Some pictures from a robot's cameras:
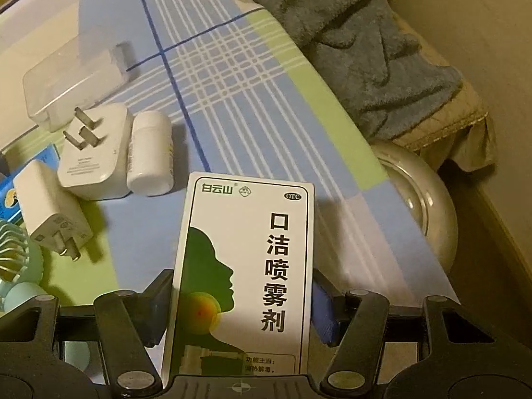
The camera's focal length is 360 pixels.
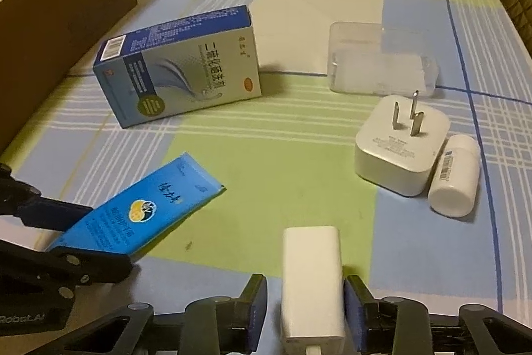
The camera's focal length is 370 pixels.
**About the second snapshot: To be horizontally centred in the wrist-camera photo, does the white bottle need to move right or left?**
left

